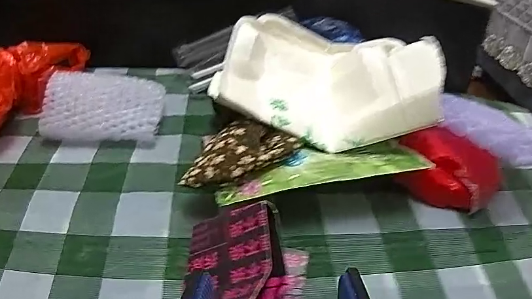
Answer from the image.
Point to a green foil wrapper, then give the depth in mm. (330, 171), 209 millimeters
